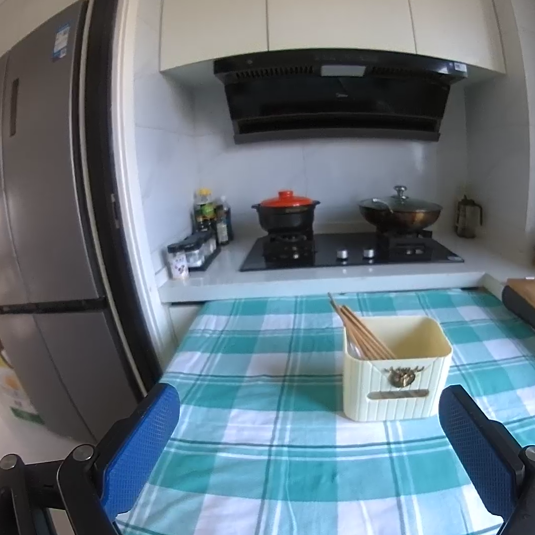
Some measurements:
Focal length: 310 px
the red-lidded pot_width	20.5 centimetres
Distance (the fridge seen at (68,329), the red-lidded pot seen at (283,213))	90.8 centimetres
